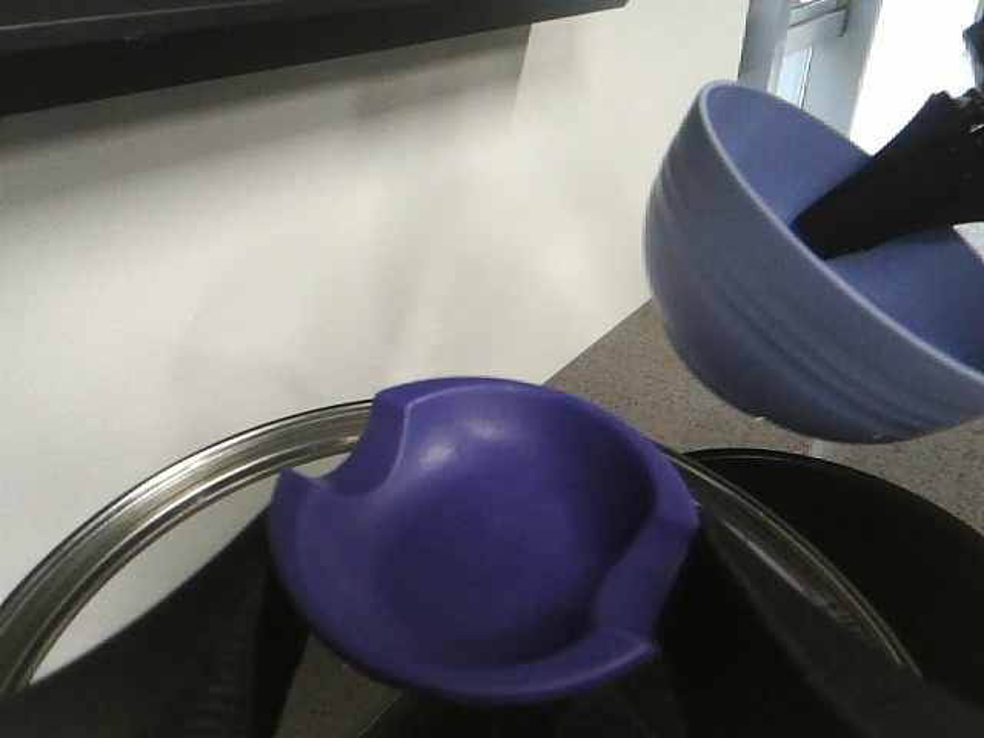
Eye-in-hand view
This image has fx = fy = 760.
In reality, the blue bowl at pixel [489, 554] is 5.6cm wide.
